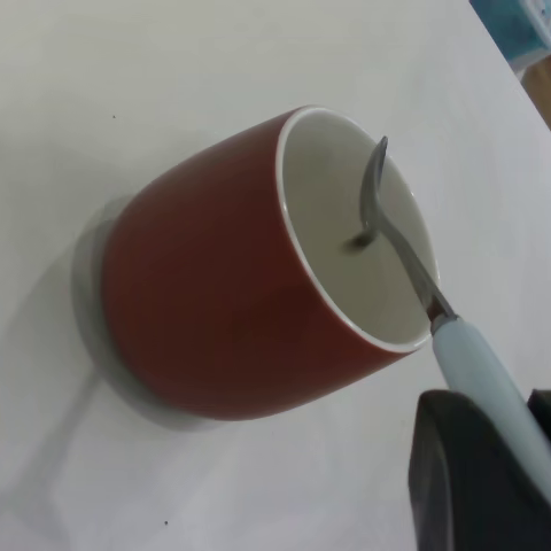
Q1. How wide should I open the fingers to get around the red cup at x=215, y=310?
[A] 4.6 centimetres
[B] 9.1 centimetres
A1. B

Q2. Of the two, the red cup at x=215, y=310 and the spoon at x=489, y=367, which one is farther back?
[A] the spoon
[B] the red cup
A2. B

